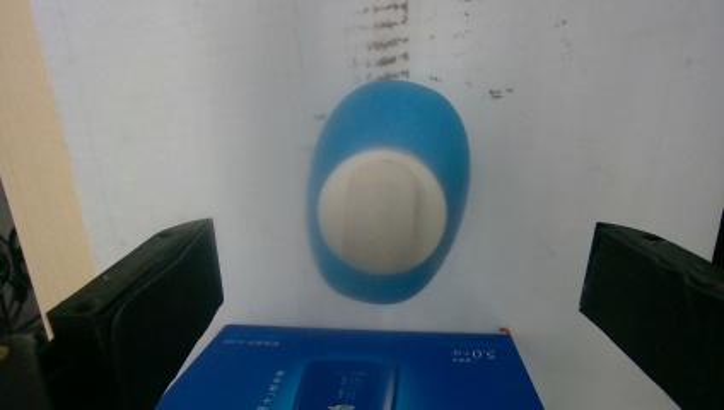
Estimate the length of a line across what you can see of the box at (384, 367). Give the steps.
True span ≈ 24.2 cm
Endpoints: (190, 367), (523, 367)
Span in pixels = 523 - 190 = 333 px
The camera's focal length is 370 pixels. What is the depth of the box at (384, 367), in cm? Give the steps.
Distance = focal length * true span / span in pixels = 370 * 24.2 / 333 = 26.9 cm
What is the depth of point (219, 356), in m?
0.284
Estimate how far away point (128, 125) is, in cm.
29.4
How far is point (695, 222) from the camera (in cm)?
26.7
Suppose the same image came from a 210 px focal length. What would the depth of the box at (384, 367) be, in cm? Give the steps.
Distance = focal length * true span / span in pixels = 210 * 24.2 / 333 = 15.3 cm
